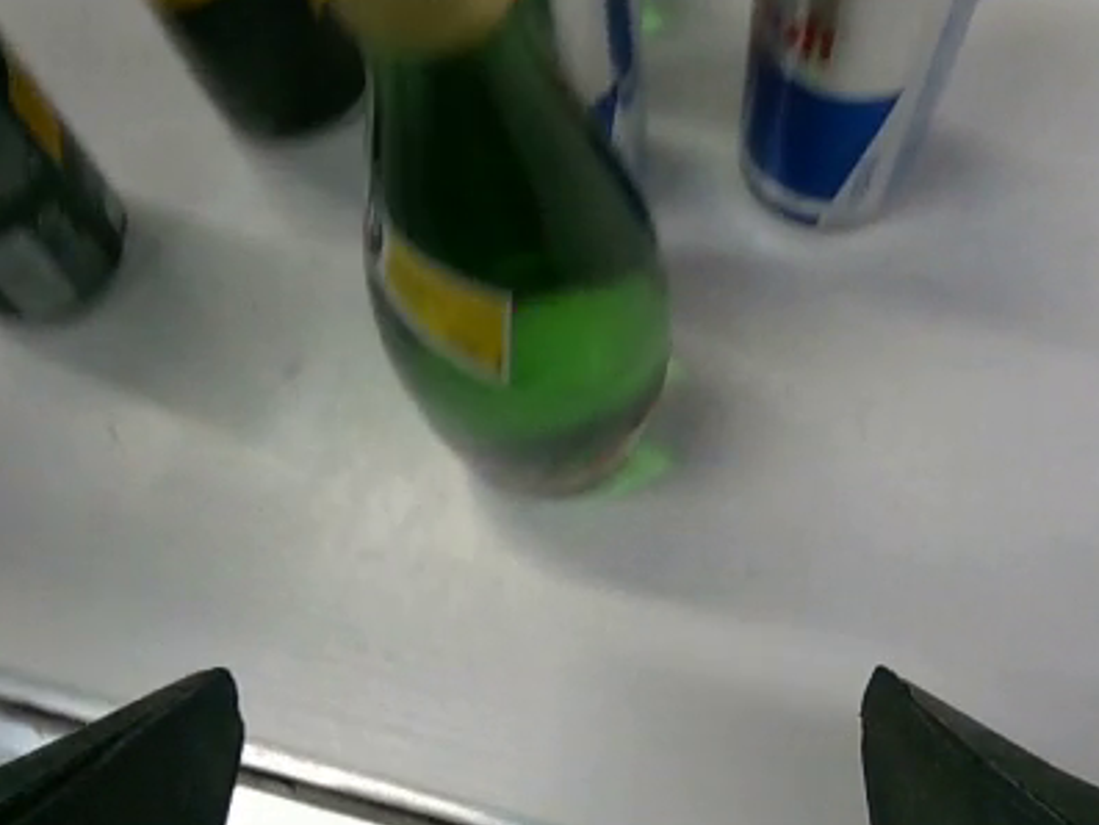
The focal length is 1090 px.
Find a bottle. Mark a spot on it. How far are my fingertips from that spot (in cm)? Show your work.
Where the fingertips would meet: at (545, 708), depth: about 14.9 cm
Bottle: at (516, 275), depth: about 20.1 cm
Forward = object depth - fingertip depth = 20.1 - 14.9 = 5.2 cm
Right of the fingertips: about -0.7 cm
Down from the fingertips: about -7.3 cm
Total distance = sqrt(forward^2 + right^2 + down^2) = sqrt(5.2^2 + (-0.7)^2 + (-7.3)^2) = 9.0 cm
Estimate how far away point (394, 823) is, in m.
0.299
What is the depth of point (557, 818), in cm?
29.6
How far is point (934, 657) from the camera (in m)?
0.296
